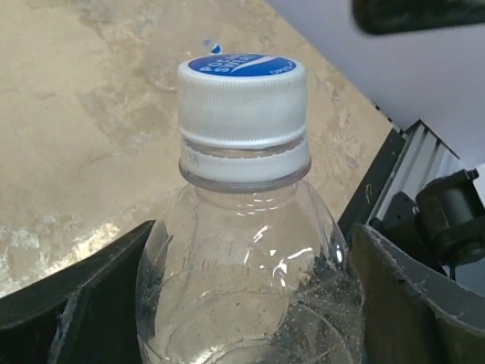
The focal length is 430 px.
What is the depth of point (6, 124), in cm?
37.5
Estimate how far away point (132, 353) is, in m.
0.111
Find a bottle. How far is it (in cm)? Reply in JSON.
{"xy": [249, 298], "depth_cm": 9.6}
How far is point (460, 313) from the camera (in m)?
0.076
